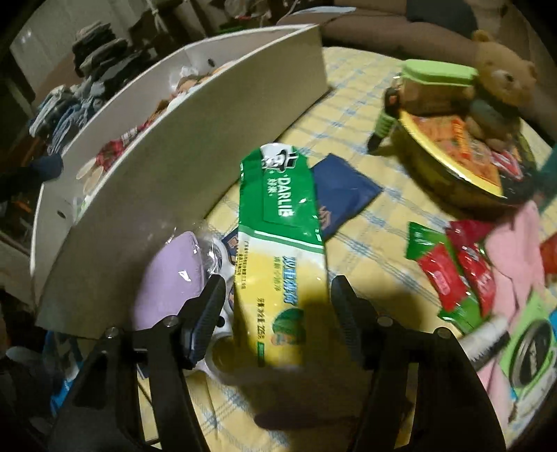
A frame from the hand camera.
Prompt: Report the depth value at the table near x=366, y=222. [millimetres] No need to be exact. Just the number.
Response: 141

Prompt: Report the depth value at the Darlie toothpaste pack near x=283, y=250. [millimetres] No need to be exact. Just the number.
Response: 130

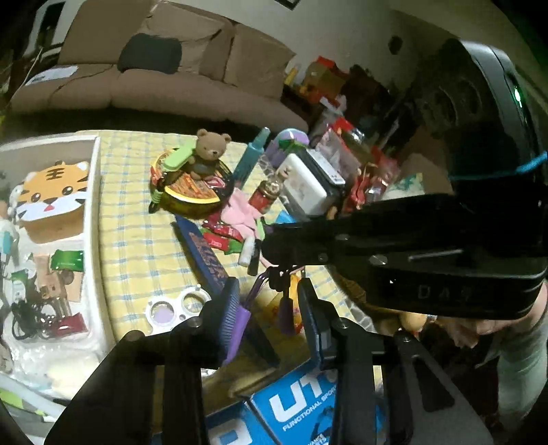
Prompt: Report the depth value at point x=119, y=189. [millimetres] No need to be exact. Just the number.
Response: 313

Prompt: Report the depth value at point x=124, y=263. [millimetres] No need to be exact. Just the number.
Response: 246

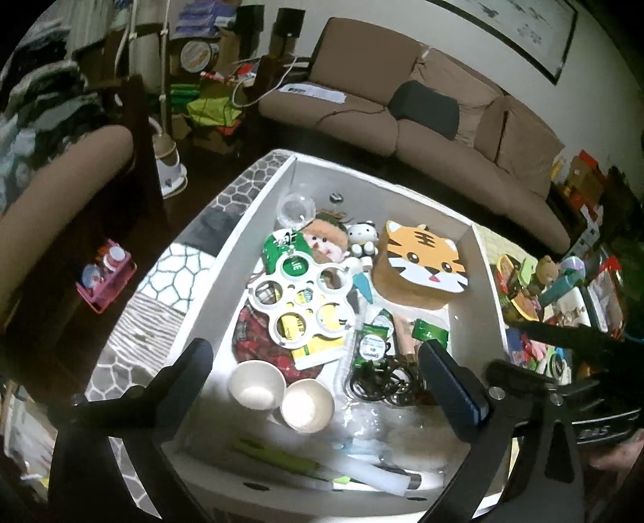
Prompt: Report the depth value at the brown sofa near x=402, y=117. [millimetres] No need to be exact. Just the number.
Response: 1060

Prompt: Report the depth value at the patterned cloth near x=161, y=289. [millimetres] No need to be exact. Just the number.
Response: 270

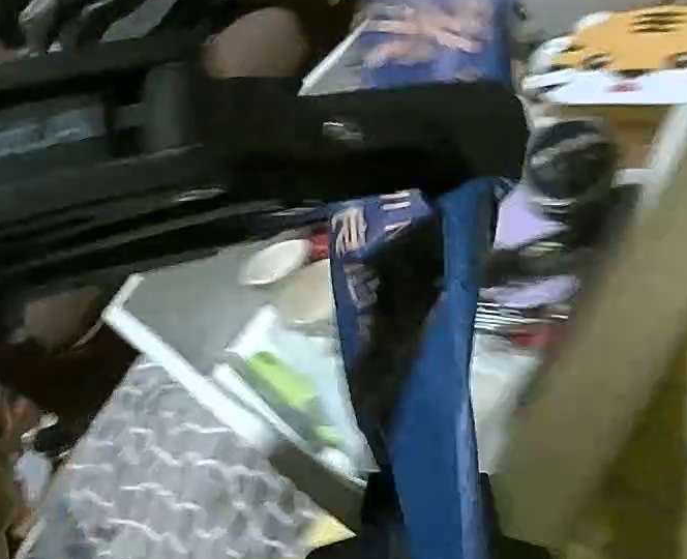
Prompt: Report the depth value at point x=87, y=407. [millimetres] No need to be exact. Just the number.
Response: 1065

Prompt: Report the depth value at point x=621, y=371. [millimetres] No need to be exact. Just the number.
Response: 248

